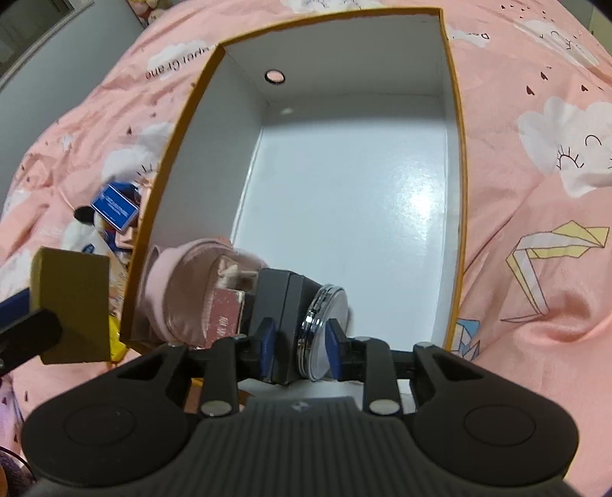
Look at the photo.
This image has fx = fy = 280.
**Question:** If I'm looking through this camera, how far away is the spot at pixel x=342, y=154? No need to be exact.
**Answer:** The camera is 276 millimetres from the spot at pixel x=342, y=154.

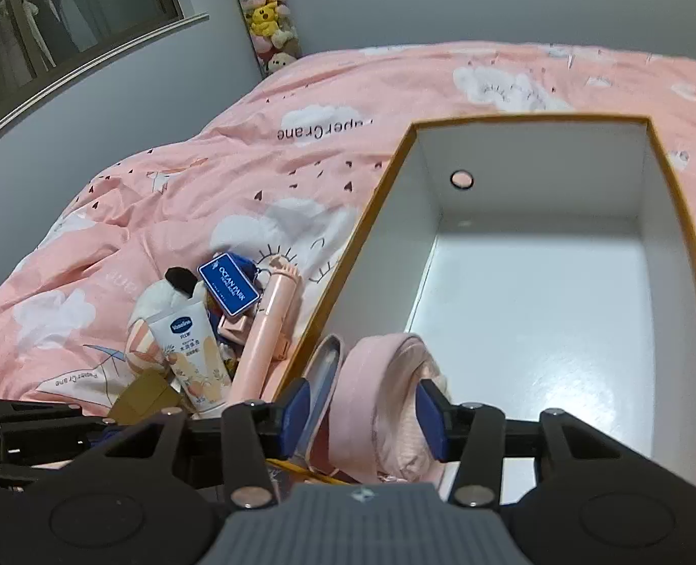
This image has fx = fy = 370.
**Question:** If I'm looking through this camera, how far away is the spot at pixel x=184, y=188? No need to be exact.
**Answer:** The camera is 567 millimetres from the spot at pixel x=184, y=188.

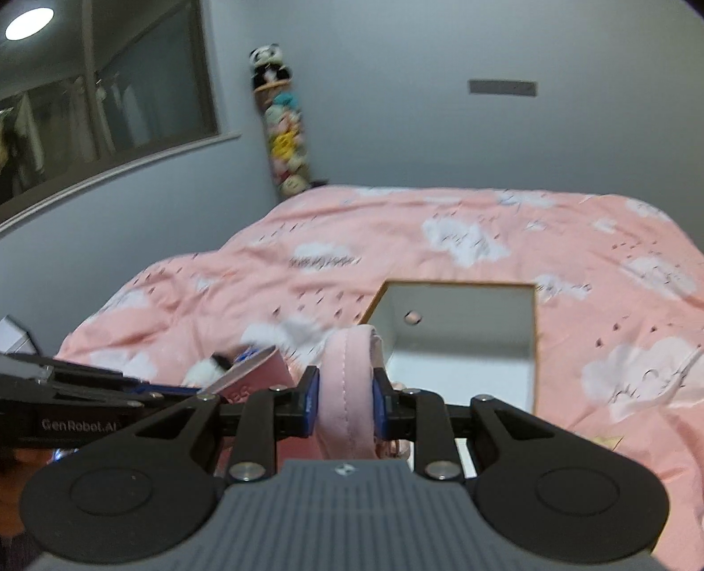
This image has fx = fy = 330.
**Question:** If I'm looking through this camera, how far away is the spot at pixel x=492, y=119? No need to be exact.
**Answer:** The camera is 1729 millimetres from the spot at pixel x=492, y=119.

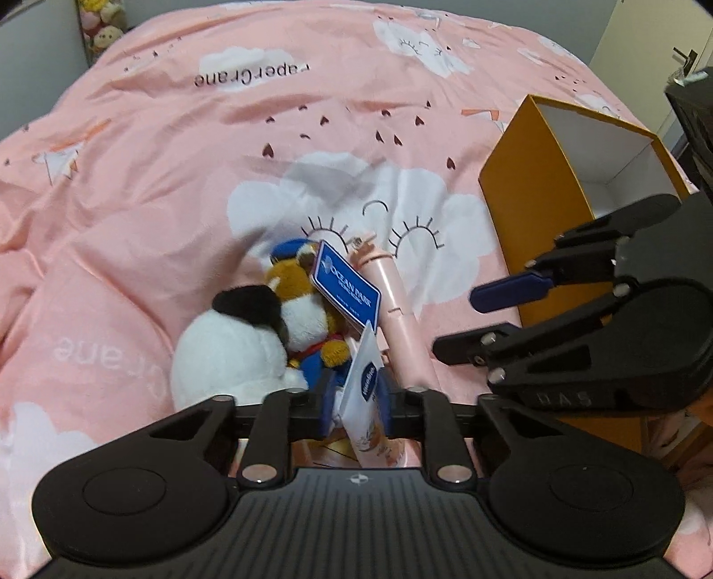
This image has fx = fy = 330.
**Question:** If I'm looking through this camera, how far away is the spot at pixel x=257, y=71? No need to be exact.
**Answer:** The camera is 393 millimetres from the spot at pixel x=257, y=71.

